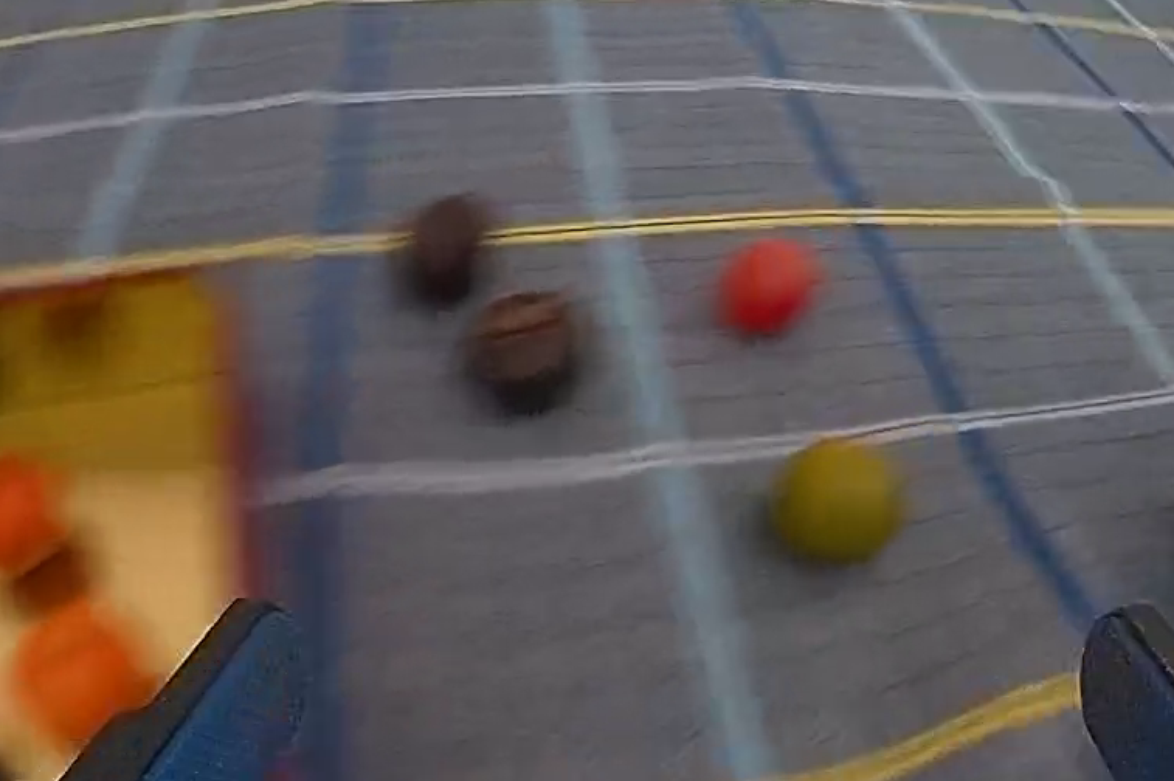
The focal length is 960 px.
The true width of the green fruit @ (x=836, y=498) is 4 cm.
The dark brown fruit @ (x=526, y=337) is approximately 4 cm in width.
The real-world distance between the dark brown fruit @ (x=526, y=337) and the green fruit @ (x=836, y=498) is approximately 11 cm.
